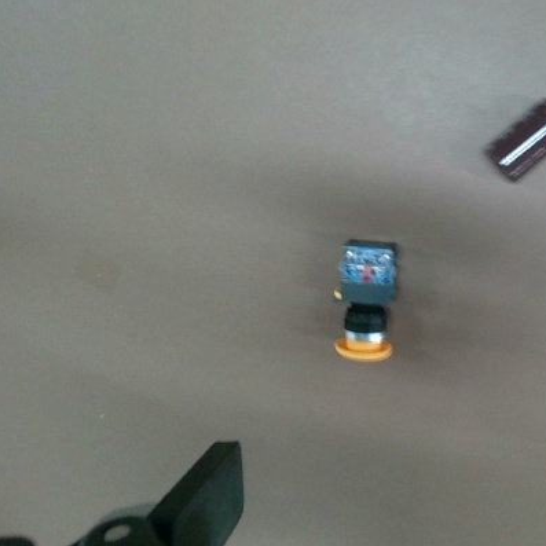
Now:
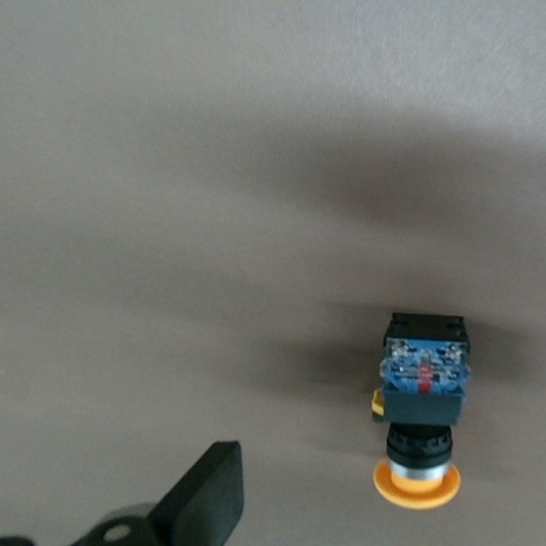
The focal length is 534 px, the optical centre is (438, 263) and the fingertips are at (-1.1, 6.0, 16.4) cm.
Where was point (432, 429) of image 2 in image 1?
[372, 308]
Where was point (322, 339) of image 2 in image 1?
[303, 255]
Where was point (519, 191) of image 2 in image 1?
[430, 161]
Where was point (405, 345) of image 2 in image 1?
[354, 251]
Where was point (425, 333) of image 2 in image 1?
[367, 245]
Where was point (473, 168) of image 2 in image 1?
[401, 146]
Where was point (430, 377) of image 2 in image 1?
[369, 271]
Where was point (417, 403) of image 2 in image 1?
[362, 289]
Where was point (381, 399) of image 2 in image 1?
[339, 288]
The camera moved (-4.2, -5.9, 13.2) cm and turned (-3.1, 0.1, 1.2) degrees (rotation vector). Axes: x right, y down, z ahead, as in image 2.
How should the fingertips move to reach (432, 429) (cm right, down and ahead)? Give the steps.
Same point in image 1: (372, 308)
Lens distortion: small
With the camera's turn undone = (372, 308) rotated by (3.1, -0.1, -1.2) degrees = (372, 280)
Disparity in y = 280 − 429 = -149 px
Pixels from centre = 280 − 263 = 17 px
Depth = (focal length × move down − pixels from centre × move ahead) ÷ disparity = (534 × (-5.9) − 17 × 13.2) ÷ (-149) = (-3150.6 − 224.4) ÷ (-149) = -3375 ÷ (-149) = 22.7 cm
Right of the camera = (x − centre x) × depth ÷ focal length = (432 − 438) × 22.7 ÷ 534 = -0.3 cm
Down from the camera = (y − centre y) × depth ÷ focal length = (429 − 263) × 22.7 ÷ 534 = 7.1 cm
Offset = (right, down, depth) − fingertips = (-0.3, 7.1, 22.7) − (-1.1, 6.0, 16.4) = (0.8, 1.1, 6.3) cm
Between the fingers? no
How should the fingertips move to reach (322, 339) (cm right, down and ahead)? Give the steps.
Same point in image 1: (303, 255)
Lens distortion: small
With the camera's turn undone = (303, 255) rotated by (3.1, -0.1, -1.2) degrees = (301, 229)
Disparity in y = 229 − 339 = -110 px
Pixels from centre = 229 − 263 = -34 px
Depth = (focal length × move down − pixels from centre × move ahead) ÷ disparity = (534 × (-5.9) − (-34) × 13.2) ÷ (-110) = (-3150.6 − (-448.8)) ÷ (-110) = -2701.8 ÷ (-110) = 24.6 cm
Right of the camera = (x − centre x) × depth ÷ focal length = (322 − 438) × 24.6 ÷ 534 = -5.3 cm
Down from the camera = (y − centre y) × depth ÷ focal length = (339 − 263) × 24.6 ÷ 534 = 3.5 cm
Offset = (right, down, depth) − fingertips = (-5.3, 3.5, 24.6) − (-1.1, 6.0, 16.4) = (-4.2, -2.5, 8.2) cm
Between the fingers? no
